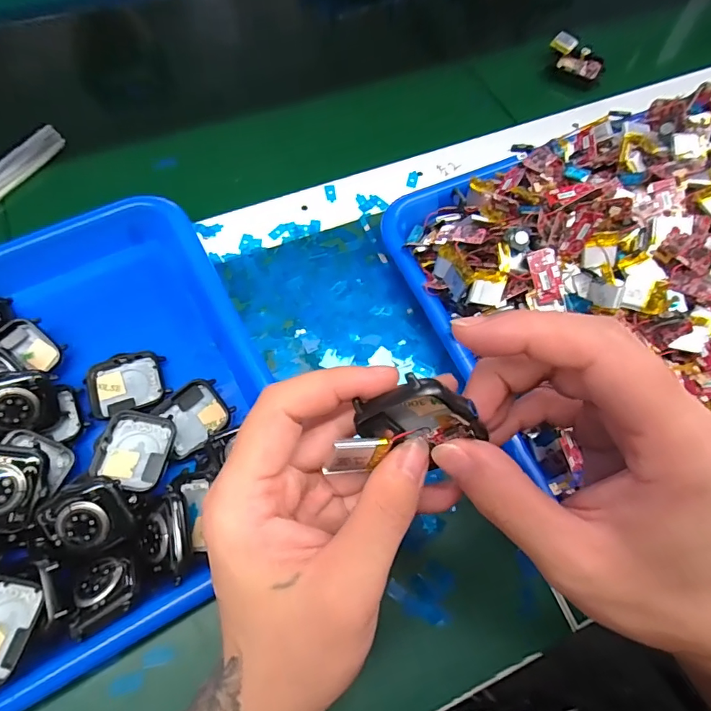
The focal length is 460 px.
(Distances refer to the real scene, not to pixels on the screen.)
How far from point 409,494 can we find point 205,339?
0.194 m

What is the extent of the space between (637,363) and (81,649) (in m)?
0.262

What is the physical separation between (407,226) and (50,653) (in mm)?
315

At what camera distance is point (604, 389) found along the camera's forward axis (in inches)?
5.36

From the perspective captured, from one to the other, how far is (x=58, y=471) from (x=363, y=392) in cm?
20.7

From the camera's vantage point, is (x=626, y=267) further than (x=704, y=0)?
No

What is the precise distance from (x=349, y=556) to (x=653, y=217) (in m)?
0.256

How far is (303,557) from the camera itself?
15.9cm

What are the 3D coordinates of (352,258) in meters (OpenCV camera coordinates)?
(-0.002, -0.071, 0.339)

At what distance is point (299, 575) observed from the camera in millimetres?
155

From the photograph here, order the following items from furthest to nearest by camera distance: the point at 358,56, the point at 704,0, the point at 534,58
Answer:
the point at 704,0 → the point at 358,56 → the point at 534,58

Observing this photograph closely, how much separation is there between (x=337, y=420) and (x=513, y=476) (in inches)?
2.59

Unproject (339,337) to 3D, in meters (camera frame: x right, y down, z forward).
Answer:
(-0.011, -0.013, 0.314)

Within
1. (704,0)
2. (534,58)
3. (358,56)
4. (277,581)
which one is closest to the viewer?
(277,581)

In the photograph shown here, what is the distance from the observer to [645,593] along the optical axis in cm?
14.6

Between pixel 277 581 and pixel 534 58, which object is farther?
pixel 534 58

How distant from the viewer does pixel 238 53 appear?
0.961m

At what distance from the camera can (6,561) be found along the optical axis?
24.3cm

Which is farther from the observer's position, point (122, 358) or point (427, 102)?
point (427, 102)

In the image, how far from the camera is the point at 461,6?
44.21 inches

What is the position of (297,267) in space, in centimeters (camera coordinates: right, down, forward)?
(-4.2, -6.4, 33.4)

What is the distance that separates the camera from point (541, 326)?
0.459ft

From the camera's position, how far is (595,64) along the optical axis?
1.374 feet
